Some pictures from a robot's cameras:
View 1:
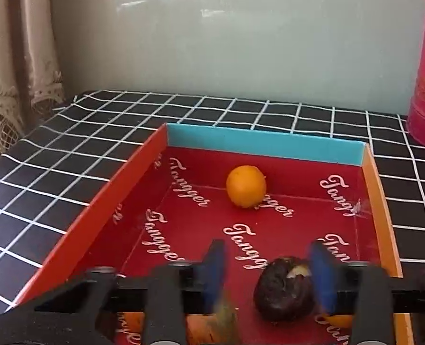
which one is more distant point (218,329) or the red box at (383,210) The red box at (383,210)
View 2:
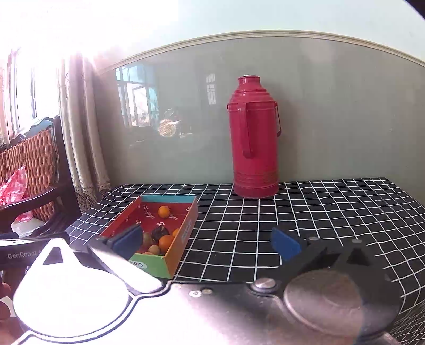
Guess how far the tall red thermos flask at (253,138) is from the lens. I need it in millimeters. 519 millimeters
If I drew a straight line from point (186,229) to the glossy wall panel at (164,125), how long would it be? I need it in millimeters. 459 millimeters
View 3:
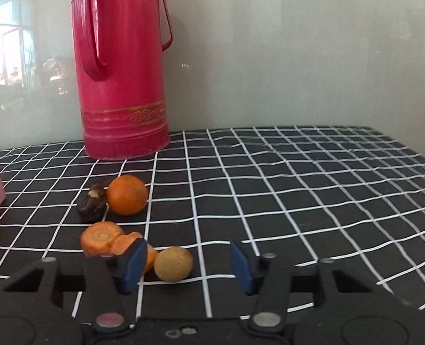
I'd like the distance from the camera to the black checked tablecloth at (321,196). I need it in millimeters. 286 millimeters
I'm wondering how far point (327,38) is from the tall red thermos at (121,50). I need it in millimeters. 436 millimeters
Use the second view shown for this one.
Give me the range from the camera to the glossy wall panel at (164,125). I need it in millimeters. 724 millimeters
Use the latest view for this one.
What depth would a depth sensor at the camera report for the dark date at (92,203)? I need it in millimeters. 233 millimeters
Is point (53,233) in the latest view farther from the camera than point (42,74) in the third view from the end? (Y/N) N
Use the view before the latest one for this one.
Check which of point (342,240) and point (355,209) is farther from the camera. Point (355,209)
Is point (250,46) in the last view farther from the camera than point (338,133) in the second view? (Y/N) N
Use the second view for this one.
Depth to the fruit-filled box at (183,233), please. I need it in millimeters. 387 millimeters
